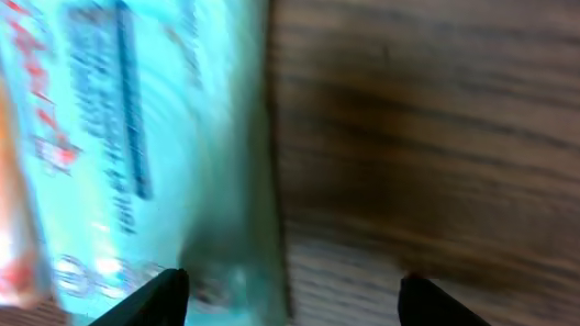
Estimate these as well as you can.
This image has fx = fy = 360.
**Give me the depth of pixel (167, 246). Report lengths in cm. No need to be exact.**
10cm, roughly.

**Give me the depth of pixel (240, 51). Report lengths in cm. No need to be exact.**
8cm, roughly.

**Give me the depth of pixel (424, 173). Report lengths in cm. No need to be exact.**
10cm, roughly.

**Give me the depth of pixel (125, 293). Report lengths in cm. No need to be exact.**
11cm, roughly.

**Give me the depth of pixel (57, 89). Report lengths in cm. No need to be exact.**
9cm, roughly.

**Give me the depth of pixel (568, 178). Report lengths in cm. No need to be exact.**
9cm, roughly.

